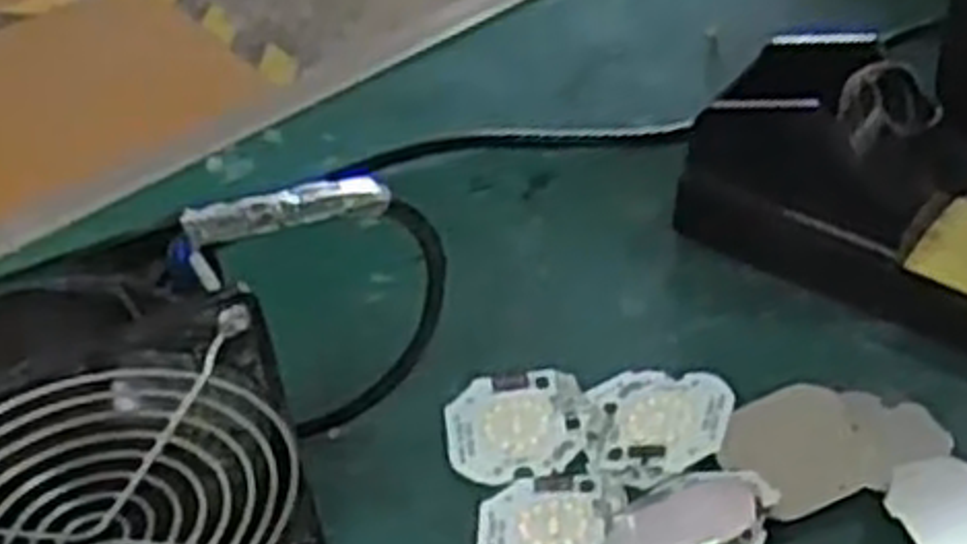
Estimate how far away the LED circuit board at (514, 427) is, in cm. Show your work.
Opposite edges: (444, 429), (584, 429)
True span ≈ 4.9 cm
Span in the image = 584 − 444 = 140 px
Focal length ≈ 1400 px
Depth = focal length × true span / span in the image = 1400 × 4.9 / 140 = 49.0 cm
